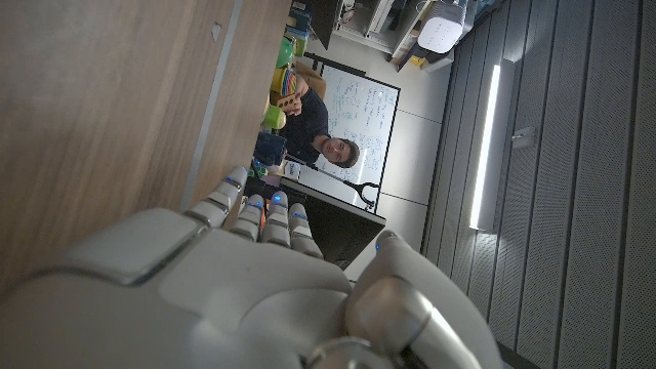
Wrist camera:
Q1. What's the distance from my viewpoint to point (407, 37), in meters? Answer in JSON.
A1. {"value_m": 2.195}

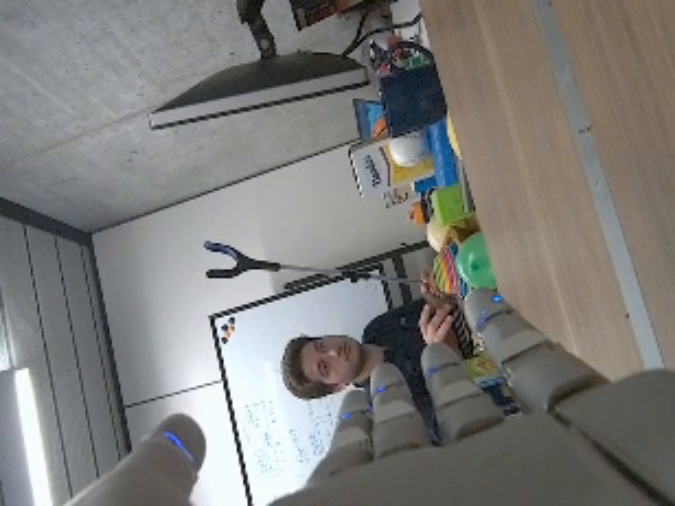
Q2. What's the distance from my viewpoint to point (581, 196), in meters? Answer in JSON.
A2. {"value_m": 0.292}

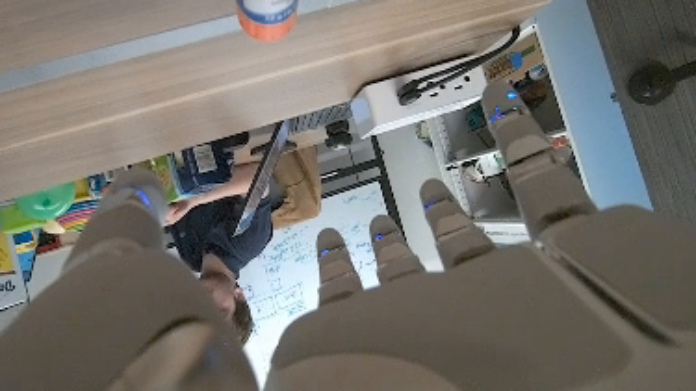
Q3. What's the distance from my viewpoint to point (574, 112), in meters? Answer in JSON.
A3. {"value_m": 1.245}

